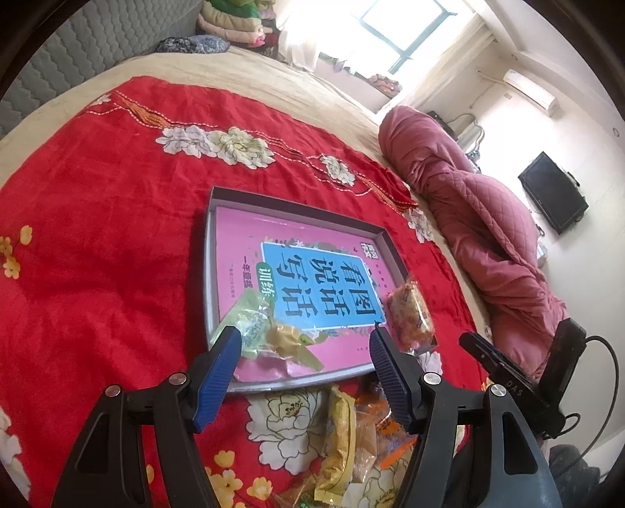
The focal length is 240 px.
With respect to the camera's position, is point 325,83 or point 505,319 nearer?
point 505,319

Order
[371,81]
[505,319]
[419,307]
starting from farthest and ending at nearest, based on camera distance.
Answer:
[371,81]
[505,319]
[419,307]

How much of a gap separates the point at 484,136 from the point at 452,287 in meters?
2.96

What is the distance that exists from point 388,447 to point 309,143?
57.4 centimetres

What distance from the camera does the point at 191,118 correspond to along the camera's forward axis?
13.75 inches

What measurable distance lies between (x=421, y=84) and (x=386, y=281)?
10.218ft

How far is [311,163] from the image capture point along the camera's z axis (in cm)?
45.6

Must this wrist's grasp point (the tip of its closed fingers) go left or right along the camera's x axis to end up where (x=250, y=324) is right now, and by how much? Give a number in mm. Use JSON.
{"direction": "left", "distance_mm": 51}

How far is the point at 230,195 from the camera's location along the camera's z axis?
0.28 m

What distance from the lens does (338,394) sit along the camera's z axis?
203 mm

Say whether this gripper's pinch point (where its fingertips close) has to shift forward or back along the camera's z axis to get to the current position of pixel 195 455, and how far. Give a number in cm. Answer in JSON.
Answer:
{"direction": "back", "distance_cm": 8.5}

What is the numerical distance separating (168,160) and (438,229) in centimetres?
79.0

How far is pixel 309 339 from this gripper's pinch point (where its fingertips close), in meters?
0.09

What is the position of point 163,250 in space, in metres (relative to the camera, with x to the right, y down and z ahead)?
(-0.142, -0.017, 0.206)

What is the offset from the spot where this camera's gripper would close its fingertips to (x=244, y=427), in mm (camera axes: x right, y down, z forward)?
(-49, 91, 24)

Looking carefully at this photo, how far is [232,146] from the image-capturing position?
0.36 metres

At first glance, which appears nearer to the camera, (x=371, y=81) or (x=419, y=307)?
(x=419, y=307)

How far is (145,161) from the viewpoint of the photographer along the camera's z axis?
9.81 inches

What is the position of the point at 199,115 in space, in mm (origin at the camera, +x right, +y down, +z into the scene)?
(-209, -295, 366)

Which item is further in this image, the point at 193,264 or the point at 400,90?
the point at 400,90

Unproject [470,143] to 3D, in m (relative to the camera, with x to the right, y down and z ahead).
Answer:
(2.264, -1.735, 2.462)

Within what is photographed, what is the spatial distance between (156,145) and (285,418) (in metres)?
0.39

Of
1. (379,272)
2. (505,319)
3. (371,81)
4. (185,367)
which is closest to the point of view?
(185,367)

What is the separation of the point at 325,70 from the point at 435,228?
2.47 m

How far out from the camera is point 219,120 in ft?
1.26

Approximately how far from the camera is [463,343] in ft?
0.73

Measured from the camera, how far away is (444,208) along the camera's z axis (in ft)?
2.41
